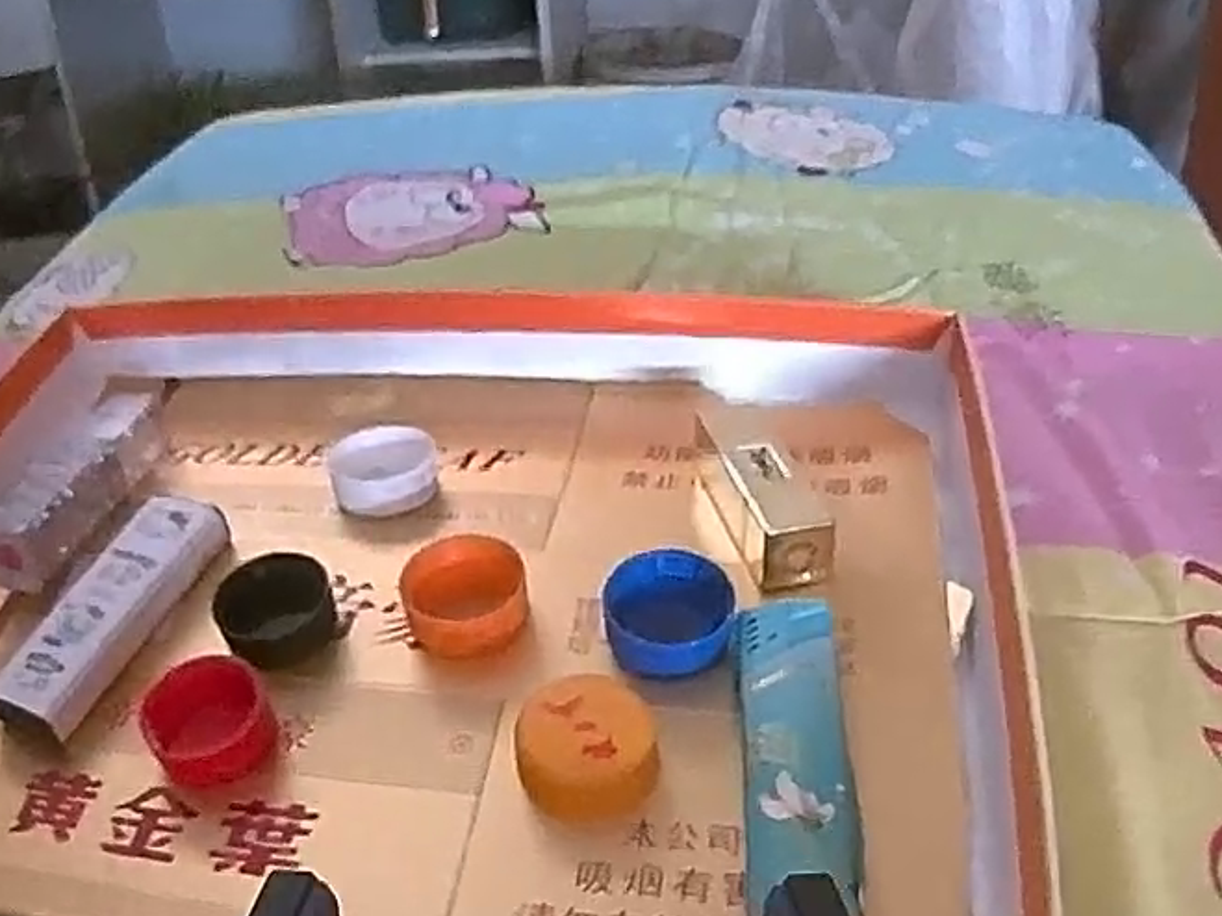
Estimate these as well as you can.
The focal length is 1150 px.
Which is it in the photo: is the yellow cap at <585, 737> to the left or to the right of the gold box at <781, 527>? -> Left.
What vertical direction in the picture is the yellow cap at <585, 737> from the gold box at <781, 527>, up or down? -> Down.
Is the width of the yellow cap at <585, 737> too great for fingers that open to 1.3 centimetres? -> Yes.
